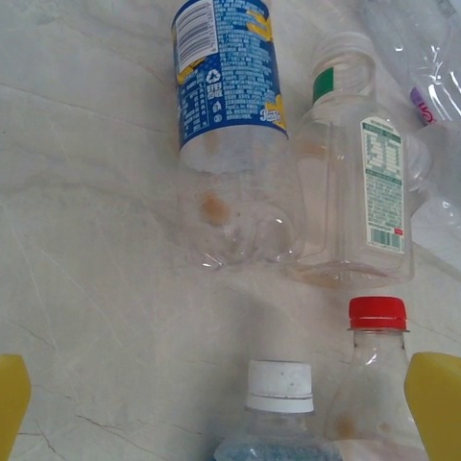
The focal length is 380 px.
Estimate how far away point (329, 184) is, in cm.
20.5
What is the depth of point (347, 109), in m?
0.219
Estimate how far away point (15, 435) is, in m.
0.089
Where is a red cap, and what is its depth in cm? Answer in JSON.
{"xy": [371, 312], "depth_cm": 20.1}
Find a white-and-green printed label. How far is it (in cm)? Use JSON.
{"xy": [382, 143], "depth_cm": 20.8}
